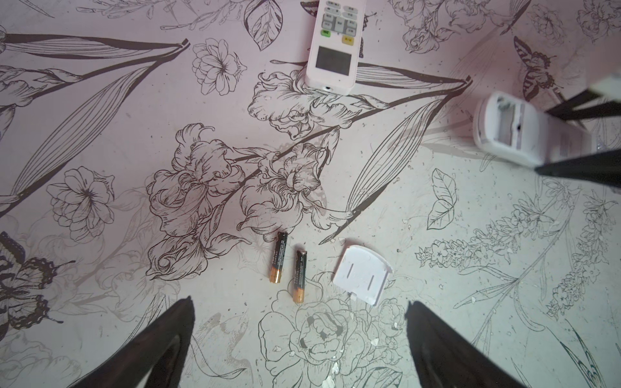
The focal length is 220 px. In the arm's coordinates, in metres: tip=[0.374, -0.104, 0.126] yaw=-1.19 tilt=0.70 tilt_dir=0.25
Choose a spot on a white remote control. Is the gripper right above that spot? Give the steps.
White remote control: pixel (337, 35)
Spot straight below the gripper: (283, 277)
Offset right in the image ~ 0.058 m
Offset up in the image ~ 0.241 m
Image right, in the arm's axes = (cos(yaw), sin(yaw)) = (cos(-1.19), sin(-1.19)) = (0.372, -0.928)
Image up, in the arm's axes = (-sin(yaw), cos(yaw)) = (0.928, 0.372)
Move = offset right * image right + offset up * image up = 0.058 * (0.372, -0.928) + 0.241 * (0.928, 0.372) = (0.245, 0.036) m
Target = tip + move = (0.374, -0.104) + (0.245, 0.036) = (0.619, -0.068) m
Distance to move = sqrt(0.245**2 + 0.036**2) = 0.248 m
Lined up (within 0.02 m)? 0.248 >= 0.02, so no
